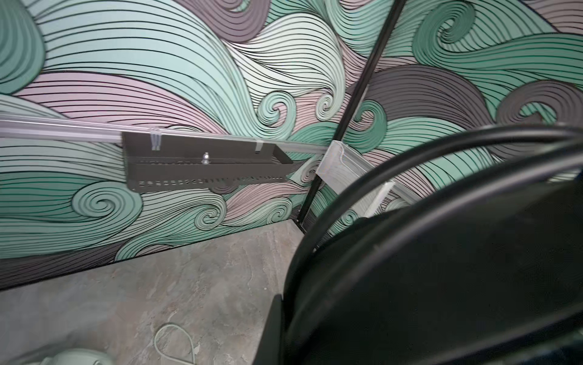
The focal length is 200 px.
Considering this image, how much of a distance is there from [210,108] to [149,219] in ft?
1.208

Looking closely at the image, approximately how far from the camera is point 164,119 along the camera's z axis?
49.3cm

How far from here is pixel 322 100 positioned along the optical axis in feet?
2.425

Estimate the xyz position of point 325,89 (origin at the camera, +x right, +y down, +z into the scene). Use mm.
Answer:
(136, -323, 719)

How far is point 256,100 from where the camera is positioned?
0.599m

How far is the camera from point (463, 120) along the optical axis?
0.580 m

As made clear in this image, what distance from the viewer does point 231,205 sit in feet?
2.588

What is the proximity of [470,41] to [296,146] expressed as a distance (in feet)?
1.835

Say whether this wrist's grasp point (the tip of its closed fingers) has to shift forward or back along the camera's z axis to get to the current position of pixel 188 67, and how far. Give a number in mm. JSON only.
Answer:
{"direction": "forward", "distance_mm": 367}

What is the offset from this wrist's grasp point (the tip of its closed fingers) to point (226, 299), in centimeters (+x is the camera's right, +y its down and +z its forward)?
(-18.3, 26.8, 53.2)

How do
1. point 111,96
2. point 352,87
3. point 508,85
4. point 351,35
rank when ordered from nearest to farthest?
point 111,96, point 508,85, point 351,35, point 352,87

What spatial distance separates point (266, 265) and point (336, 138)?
56.1 centimetres

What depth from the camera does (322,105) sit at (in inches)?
29.59

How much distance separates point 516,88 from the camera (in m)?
0.502

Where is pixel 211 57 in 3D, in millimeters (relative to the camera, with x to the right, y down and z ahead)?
(-175, -283, 475)

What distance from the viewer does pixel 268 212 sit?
939 millimetres

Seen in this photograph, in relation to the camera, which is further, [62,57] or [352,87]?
[352,87]

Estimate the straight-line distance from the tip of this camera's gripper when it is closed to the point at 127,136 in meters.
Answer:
0.503

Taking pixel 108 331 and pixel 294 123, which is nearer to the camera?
pixel 108 331

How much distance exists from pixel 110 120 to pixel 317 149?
644mm

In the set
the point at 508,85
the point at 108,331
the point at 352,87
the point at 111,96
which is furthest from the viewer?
the point at 352,87

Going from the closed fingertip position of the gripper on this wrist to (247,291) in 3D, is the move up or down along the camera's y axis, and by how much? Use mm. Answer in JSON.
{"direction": "down", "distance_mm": 265}

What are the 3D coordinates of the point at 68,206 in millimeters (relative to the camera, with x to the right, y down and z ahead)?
(-517, 40, 483)

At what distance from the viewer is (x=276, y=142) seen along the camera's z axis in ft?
2.251

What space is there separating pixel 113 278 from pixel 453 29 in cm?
116.0

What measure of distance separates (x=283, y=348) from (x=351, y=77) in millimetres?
846

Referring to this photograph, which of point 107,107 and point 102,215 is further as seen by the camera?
point 102,215
